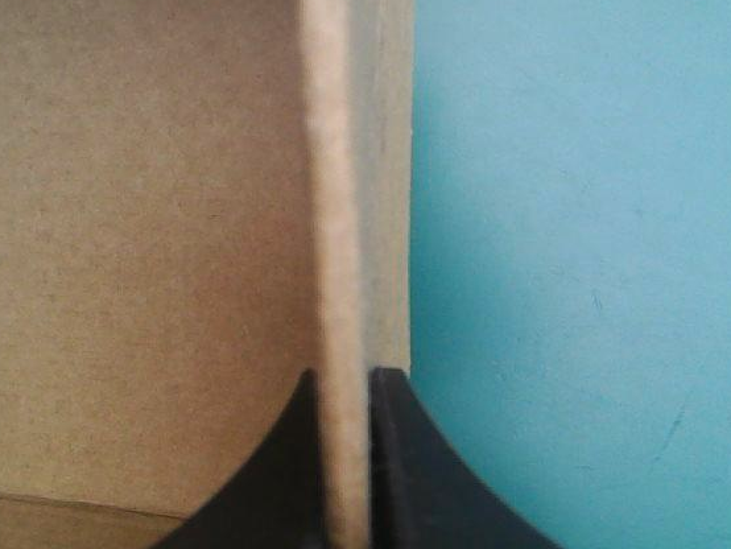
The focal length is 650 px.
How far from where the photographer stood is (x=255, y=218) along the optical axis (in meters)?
0.170

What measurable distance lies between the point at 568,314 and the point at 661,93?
91mm

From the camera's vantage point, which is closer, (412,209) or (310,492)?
(310,492)

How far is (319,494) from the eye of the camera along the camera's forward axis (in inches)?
3.15

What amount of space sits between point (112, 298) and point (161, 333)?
0.016m

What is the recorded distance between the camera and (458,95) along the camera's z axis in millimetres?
259

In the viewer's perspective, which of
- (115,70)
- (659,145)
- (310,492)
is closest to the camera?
(310,492)

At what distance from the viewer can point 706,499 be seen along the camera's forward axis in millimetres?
257

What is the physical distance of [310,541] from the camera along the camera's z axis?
69 millimetres

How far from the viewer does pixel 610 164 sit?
25.3 centimetres

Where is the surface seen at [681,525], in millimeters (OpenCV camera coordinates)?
(120, 95, 259)

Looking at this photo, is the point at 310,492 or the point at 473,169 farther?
the point at 473,169

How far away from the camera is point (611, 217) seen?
0.255 m

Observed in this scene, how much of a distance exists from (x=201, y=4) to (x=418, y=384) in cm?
16.9

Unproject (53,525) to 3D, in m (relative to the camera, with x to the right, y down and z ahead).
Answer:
(-0.089, 0.072, 0.188)

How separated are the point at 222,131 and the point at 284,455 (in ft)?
0.337

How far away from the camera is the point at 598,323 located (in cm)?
25.8

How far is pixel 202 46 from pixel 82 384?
10.0 cm

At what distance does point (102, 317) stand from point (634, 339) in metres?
0.192

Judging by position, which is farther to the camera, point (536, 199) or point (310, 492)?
point (536, 199)

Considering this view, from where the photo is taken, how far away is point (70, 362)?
0.605 ft

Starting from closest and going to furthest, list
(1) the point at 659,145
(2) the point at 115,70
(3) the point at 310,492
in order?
(3) the point at 310,492, (2) the point at 115,70, (1) the point at 659,145

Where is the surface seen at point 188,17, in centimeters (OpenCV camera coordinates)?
(-4.5, -6.4, 16.0)
